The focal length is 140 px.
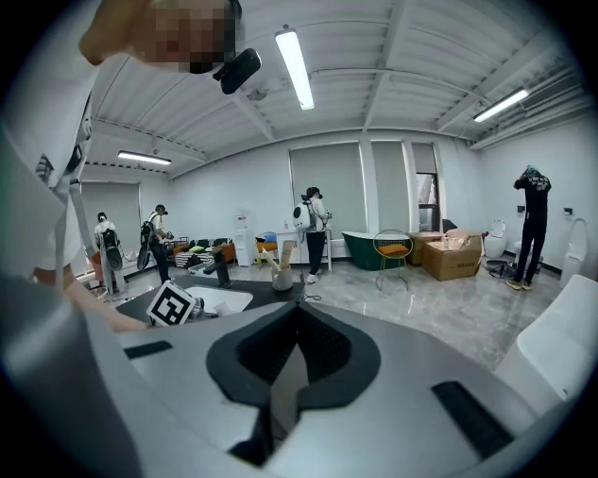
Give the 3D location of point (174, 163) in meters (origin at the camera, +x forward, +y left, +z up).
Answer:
(2.886, 3.439, 2.034)

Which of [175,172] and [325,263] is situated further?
[175,172]

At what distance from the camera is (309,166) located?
284.7 cm

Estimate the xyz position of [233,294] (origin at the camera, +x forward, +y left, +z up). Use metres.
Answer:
(0.574, 0.285, -0.243)

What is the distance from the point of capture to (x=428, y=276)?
5.553 ft

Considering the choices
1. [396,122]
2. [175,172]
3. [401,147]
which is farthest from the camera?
[175,172]

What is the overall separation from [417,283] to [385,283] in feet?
1.469

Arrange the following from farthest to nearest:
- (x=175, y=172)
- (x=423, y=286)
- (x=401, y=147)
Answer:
(x=175, y=172) → (x=401, y=147) → (x=423, y=286)

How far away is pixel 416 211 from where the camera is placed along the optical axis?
2.386m

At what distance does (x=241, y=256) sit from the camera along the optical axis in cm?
308.8

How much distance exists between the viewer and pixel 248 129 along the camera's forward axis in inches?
91.58

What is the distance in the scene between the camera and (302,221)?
80.09 inches

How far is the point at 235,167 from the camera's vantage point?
120.65 inches

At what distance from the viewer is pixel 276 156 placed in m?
2.844

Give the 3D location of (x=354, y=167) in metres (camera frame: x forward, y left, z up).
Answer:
(2.655, -1.159, 1.479)

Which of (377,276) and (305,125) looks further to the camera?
(305,125)

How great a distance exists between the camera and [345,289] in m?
1.831

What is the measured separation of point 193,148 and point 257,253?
2.931 metres

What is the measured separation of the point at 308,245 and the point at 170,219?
4.717m

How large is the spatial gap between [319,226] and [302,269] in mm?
934

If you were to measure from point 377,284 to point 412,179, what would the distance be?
226.5cm

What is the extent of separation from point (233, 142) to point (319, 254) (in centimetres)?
305.9

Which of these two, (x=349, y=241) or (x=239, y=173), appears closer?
(x=349, y=241)
